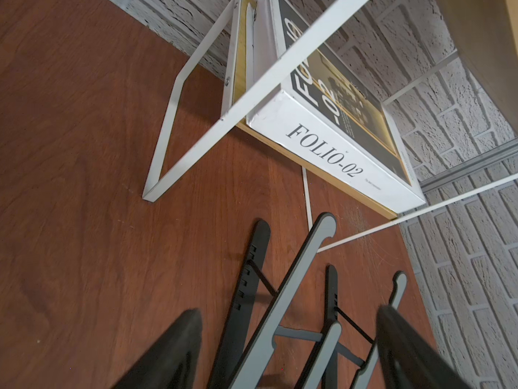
Give the lateral move that would center the gripper on the grey folding stand @ (238, 366). Reply in plain English. -> Something like 4.9 cm left.
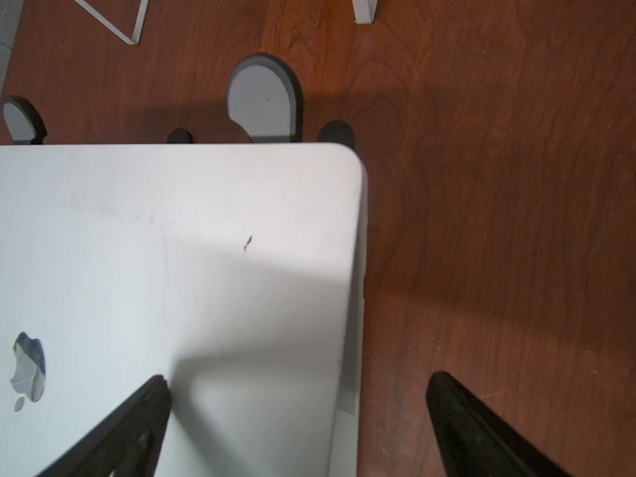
Give the lateral move that would center the gripper on the small grey apple logo @ (27, 382). Reply in plain English. -> Something like 13.3 cm left.
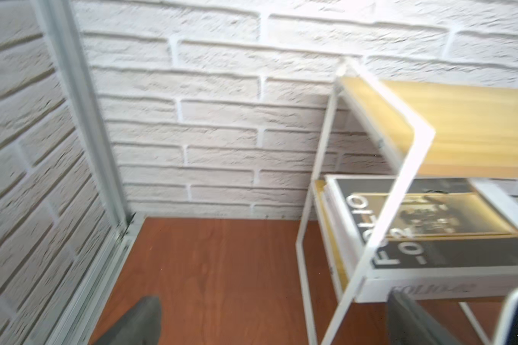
Give the lateral move that would center the gripper on the big book @ (465, 246). Reply in plain English. -> Something like 22.0 cm right.
